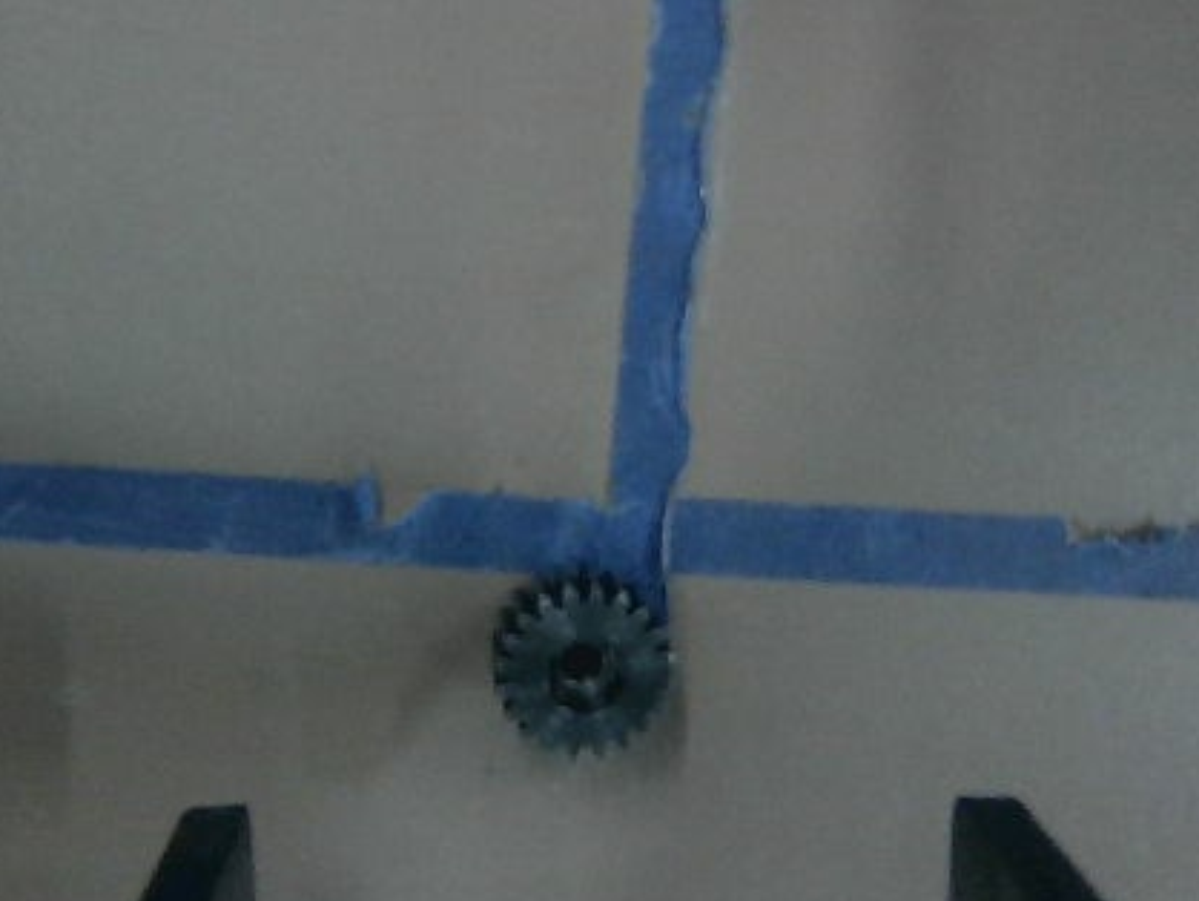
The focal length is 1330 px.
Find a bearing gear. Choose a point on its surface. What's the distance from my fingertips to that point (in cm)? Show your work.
Where the fingertips would meet: at (595, 847), depth ≈ 16.0 cm
Bearing gear: at (583, 652), depth ≈ 16.5 cm
Ahead = object depth − fingertip depth = 16.5 − 16.0 = 0.5 cm
Right of the fingertips ≈ -0.1 cm
Down from the fingertips ≈ -2.2 cm
Total distance = √(ahead² + right² + down²) = √(0.5² + (-0.1)² + (-2.2)²) = 2.3 cm
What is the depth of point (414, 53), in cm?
16.0
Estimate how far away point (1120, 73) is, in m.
0.165
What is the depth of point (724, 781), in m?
0.175
